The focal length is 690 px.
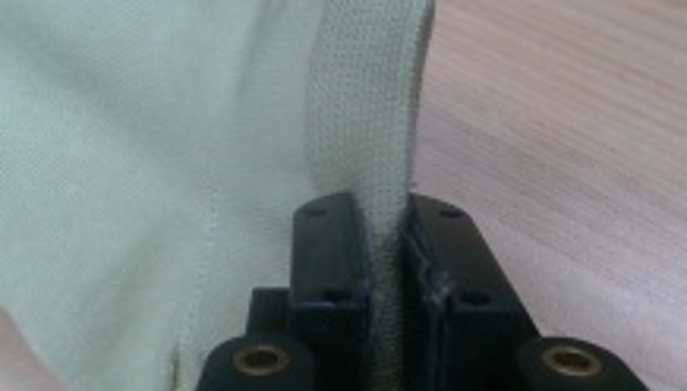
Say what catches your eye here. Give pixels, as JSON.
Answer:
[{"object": "ribbed hem band", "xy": [367, 83]}]

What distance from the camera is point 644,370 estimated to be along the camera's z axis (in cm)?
16.9

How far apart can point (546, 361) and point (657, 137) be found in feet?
0.457

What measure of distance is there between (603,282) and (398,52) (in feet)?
0.340

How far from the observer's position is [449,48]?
201 millimetres

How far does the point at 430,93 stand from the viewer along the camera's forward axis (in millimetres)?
196

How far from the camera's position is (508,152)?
0.623 ft

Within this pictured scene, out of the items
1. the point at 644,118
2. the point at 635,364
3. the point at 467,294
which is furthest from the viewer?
the point at 644,118

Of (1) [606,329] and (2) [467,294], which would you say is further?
(1) [606,329]

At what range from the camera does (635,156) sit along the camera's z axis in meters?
0.190

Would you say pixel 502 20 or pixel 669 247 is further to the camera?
pixel 502 20

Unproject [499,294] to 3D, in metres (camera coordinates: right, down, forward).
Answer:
(0.018, 0.011, 0.079)

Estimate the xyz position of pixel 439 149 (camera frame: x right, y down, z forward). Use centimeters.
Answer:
(2.6, -1.2, 19.0)

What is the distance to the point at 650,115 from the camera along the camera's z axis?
194mm

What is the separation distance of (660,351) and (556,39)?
0.091 meters

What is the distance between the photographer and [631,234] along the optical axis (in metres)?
0.182

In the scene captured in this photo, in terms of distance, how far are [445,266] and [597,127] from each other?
12.6 cm

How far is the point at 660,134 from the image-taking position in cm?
19.2
